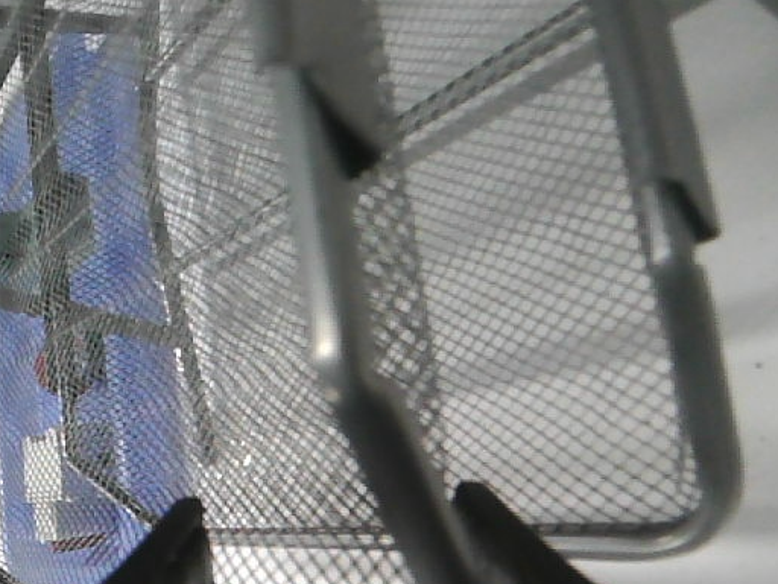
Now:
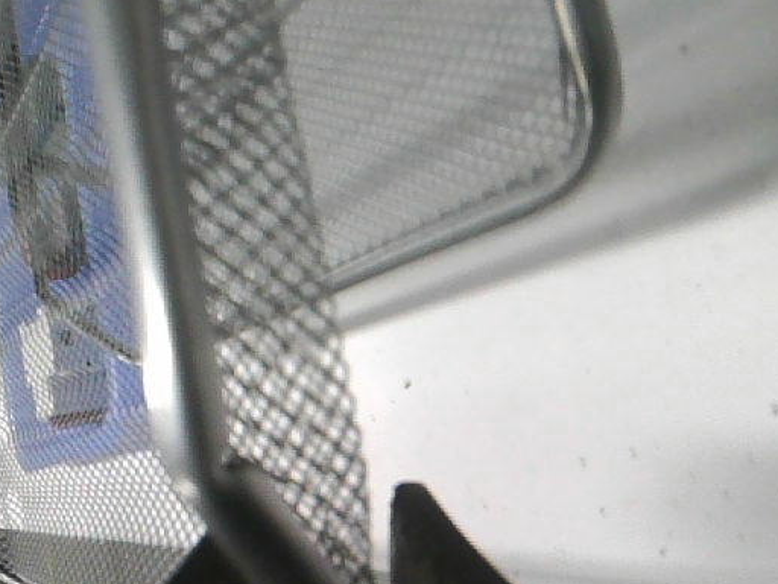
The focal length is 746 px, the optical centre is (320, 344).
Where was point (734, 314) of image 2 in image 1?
out of view
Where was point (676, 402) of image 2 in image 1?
out of view
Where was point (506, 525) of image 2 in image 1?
out of view
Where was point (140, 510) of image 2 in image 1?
out of view
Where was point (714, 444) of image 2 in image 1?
out of view
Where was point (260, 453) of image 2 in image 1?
out of view
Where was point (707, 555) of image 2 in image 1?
out of view
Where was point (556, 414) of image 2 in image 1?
out of view
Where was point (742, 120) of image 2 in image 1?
out of view
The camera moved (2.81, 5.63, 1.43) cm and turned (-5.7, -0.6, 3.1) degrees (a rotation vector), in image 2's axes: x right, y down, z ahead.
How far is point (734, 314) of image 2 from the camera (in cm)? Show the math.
Same point in image 1: out of view, so can't triangulate
Estimated depth ≈ 14.3 cm
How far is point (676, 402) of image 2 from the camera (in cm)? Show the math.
Same point in image 1: out of view, so can't triangulate
Estimated depth ≈ 15.4 cm
